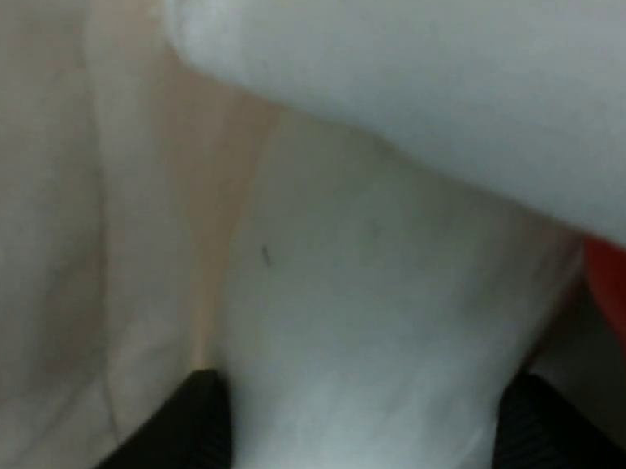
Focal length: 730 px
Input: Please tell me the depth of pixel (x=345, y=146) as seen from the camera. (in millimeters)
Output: 113 mm from the camera.
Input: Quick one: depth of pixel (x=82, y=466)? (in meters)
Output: Close to 0.172 m.
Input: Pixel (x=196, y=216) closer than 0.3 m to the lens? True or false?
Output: true
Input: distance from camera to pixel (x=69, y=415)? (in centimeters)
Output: 17.0 cm.
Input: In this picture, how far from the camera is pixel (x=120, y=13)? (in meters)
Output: Maybe 0.145 m.
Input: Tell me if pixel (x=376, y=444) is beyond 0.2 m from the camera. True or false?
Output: false
